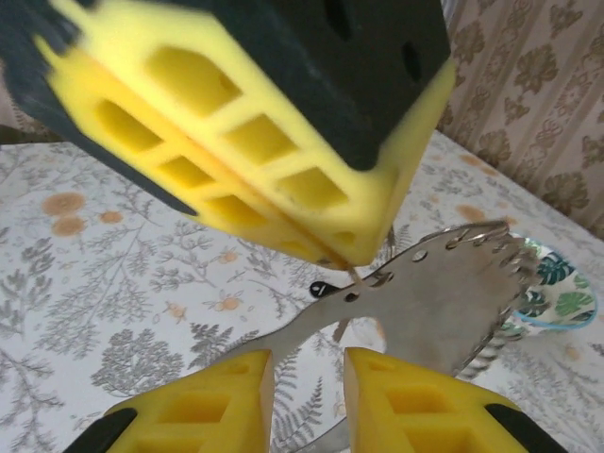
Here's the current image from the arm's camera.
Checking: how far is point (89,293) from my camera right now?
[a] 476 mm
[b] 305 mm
b
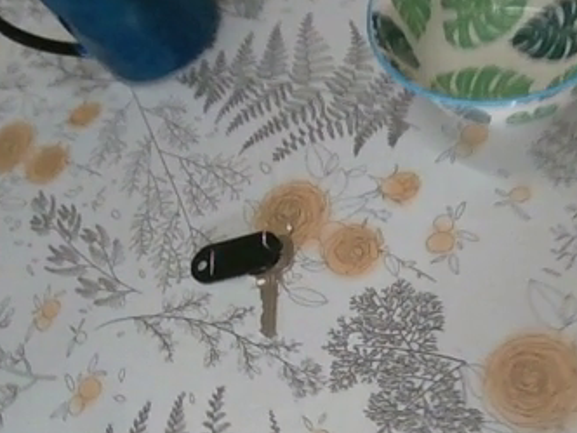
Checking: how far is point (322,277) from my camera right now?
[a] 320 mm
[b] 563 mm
a
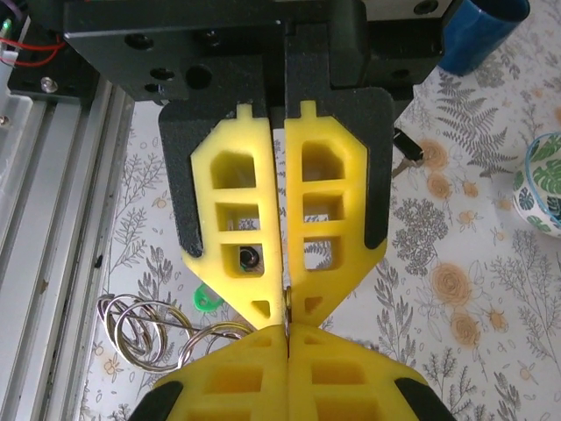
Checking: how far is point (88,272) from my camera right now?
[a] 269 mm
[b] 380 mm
a
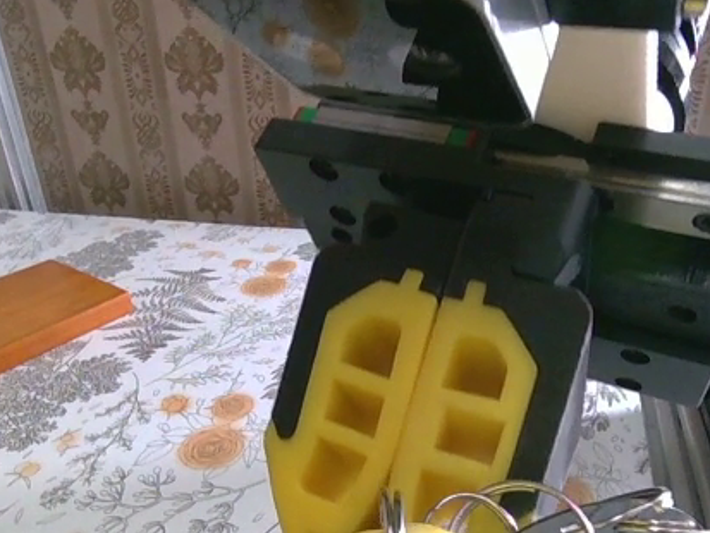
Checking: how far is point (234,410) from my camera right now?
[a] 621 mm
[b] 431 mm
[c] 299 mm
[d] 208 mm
b
